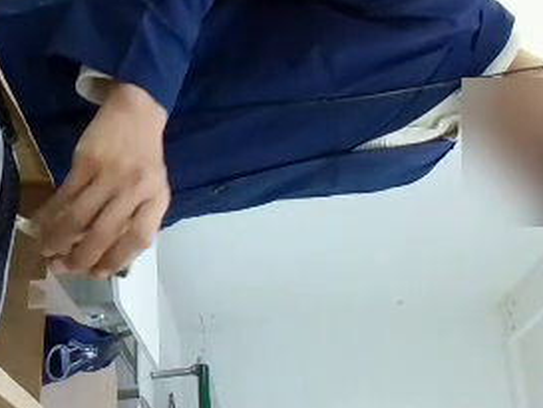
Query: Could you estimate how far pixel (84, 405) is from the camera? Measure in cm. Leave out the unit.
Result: 100.0
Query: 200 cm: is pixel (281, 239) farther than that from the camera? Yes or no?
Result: yes
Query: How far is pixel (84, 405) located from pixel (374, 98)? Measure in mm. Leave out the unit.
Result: 602
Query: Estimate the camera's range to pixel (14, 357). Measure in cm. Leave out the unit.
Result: 58.0
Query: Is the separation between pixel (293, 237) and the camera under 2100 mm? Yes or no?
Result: no
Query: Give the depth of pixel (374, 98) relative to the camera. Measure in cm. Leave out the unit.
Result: 78.4
